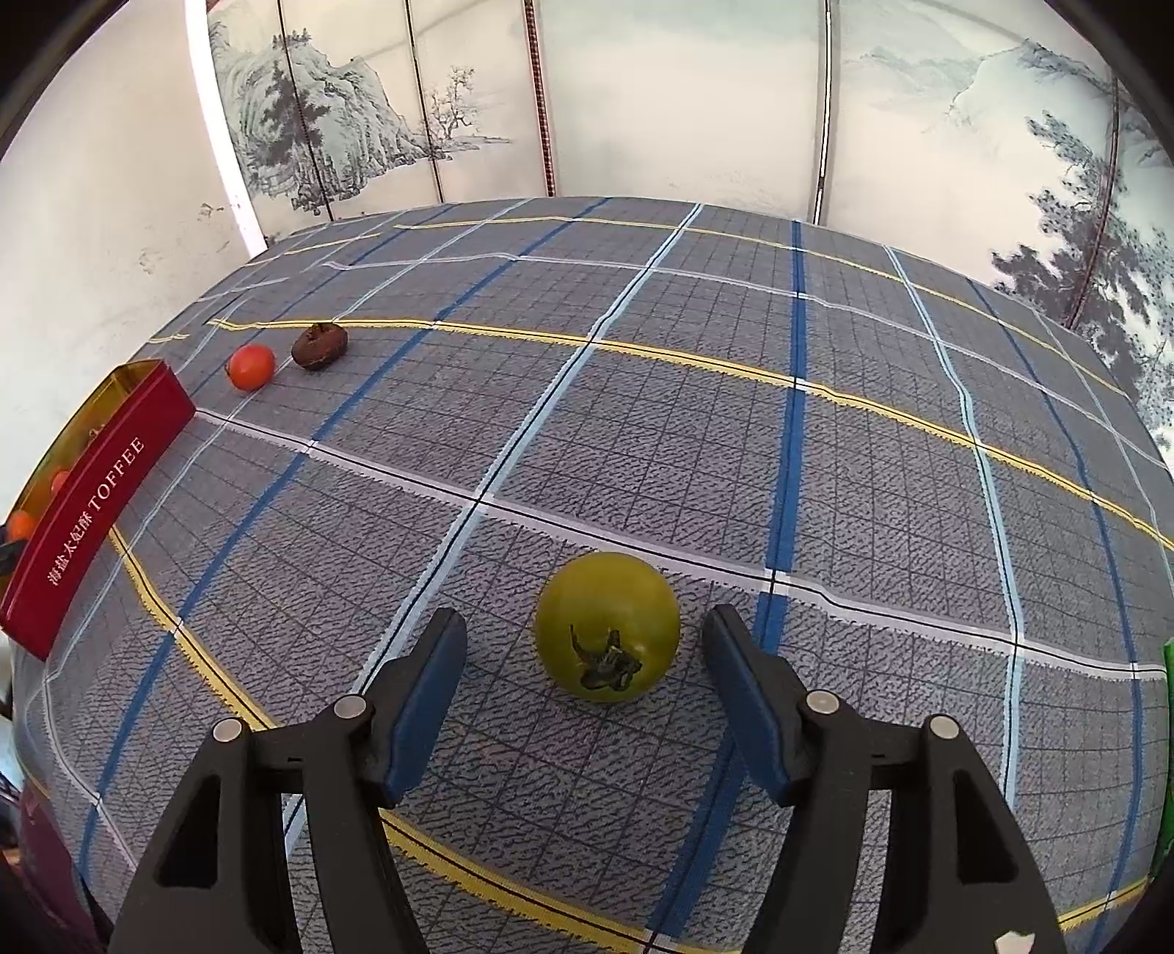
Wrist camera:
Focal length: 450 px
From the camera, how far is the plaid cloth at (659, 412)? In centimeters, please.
Approximately 18.6 centimeters.
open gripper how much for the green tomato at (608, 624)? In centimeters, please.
Approximately 3.5 centimeters.
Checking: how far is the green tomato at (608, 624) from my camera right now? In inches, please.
Approximately 3.9 inches.
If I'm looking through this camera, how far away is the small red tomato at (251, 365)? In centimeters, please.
Approximately 22.5 centimeters.
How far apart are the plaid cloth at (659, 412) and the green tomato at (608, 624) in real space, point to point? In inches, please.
Approximately 4.4 inches.
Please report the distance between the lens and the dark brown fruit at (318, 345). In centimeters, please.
Approximately 23.2 centimeters.
